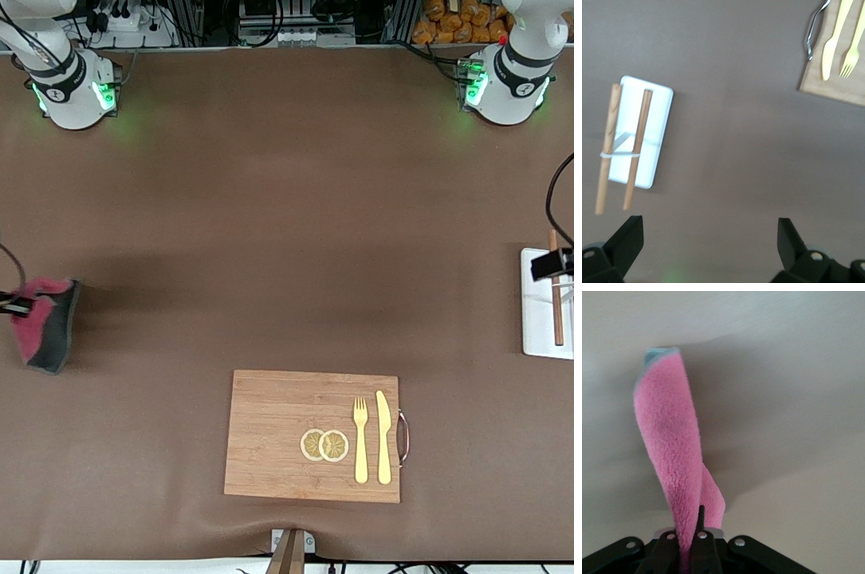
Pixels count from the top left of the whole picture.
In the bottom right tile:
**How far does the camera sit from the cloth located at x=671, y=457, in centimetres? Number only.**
13.7

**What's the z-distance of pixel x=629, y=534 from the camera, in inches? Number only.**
11.8

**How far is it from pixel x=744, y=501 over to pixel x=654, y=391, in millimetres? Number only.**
188

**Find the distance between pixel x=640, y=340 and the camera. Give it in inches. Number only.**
8.3

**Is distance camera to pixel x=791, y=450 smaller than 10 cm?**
no

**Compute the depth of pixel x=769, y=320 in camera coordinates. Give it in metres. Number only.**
0.207

